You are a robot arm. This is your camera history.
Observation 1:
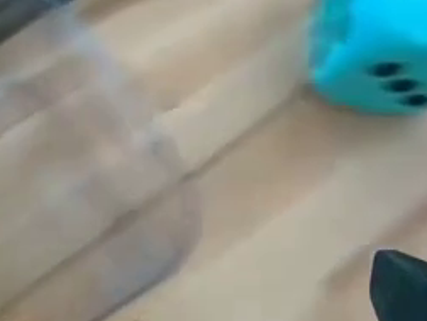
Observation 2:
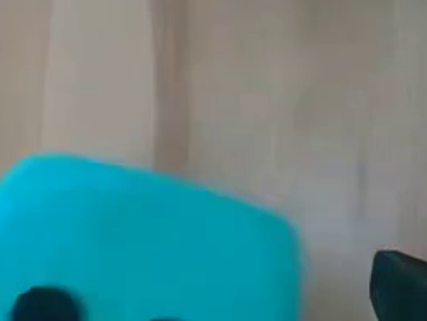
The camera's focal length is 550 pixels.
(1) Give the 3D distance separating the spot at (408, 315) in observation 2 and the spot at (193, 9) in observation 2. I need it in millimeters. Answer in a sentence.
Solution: The segment joining the spot at (408, 315) in observation 2 and the spot at (193, 9) in observation 2 has a length of 150 mm.
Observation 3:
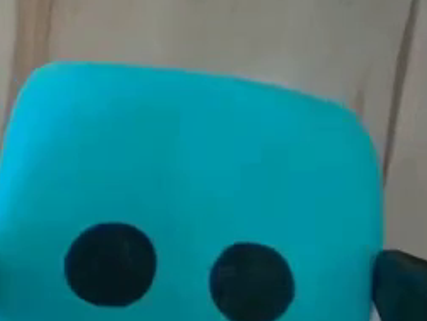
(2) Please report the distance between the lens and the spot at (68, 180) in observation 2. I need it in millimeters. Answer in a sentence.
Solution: The spot at (68, 180) in observation 2 is at a depth of 126 mm.
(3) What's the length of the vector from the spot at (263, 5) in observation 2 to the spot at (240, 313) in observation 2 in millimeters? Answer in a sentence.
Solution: Measured in 3D, the distance from the spot at (263, 5) in observation 2 to the spot at (240, 313) in observation 2 is 134 mm.
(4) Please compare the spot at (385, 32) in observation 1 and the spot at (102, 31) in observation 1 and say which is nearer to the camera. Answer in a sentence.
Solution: Of the spot at (385, 32) in observation 1 and the spot at (102, 31) in observation 1, the one in front from the camera's view is the spot at (385, 32) in observation 1.
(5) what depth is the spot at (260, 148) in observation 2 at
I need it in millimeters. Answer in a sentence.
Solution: The camera sees the spot at (260, 148) in observation 2 at a depth of 208 mm.
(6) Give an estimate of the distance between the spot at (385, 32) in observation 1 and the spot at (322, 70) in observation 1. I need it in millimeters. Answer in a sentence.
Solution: Measured point to point, the spot at (385, 32) in observation 1 and the spot at (322, 70) in observation 1 are 49 mm apart.
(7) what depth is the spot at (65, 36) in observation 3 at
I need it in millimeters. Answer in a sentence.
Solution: Along the camera's viewing axis, the spot at (65, 36) in observation 3 is 179 mm out.
